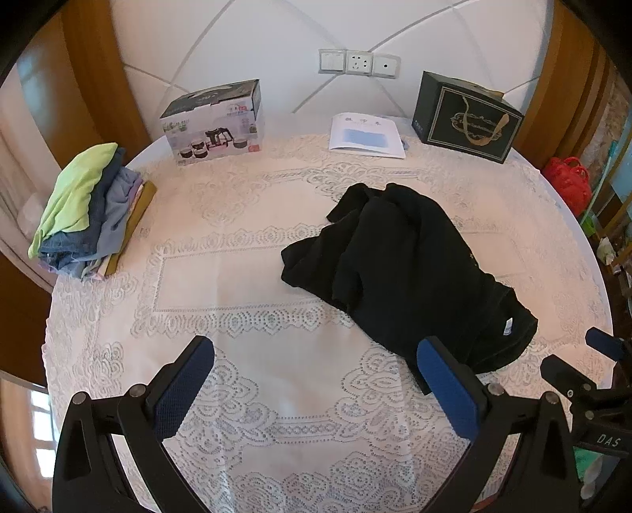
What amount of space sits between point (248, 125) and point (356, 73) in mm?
463

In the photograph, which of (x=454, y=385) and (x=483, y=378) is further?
(x=483, y=378)

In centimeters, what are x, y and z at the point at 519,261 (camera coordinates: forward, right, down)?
(34.8, 39.6, -0.8)

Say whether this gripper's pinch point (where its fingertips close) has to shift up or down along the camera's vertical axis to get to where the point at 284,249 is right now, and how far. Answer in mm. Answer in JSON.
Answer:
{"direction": "up", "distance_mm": 57}

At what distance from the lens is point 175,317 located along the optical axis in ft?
0.980

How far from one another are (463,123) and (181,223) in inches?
26.68

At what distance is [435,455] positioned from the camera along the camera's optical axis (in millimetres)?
203

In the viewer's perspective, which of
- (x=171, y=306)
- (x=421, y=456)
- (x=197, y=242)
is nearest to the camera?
(x=421, y=456)

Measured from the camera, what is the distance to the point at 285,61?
55.2 cm

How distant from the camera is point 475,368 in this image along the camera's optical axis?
0.248 metres

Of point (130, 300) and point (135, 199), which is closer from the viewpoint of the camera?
point (130, 300)

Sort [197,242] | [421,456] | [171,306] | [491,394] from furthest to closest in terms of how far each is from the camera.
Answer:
[197,242] > [171,306] > [421,456] > [491,394]

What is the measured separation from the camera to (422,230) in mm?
284

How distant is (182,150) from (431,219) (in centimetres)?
52.1

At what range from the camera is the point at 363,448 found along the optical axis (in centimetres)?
21.8

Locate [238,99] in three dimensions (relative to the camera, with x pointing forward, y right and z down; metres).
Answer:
(0.377, -0.151, -0.326)

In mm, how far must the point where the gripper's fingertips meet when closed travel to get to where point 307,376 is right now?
166

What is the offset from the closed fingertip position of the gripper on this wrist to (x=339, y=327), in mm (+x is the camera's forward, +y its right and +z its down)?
(166, 30, 42)

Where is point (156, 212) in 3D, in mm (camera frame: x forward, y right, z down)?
(402, -319, -106)

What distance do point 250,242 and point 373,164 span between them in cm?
30.1

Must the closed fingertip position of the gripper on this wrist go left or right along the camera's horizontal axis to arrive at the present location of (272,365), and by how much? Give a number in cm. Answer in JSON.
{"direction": "left", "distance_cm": 5.1}

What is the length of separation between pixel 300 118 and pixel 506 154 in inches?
24.22

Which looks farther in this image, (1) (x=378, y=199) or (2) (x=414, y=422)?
(1) (x=378, y=199)

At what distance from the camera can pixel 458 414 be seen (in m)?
0.064

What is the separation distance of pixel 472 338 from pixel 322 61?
81.4 centimetres

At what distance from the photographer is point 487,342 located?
25.7 cm

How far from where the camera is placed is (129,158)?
62.1 centimetres
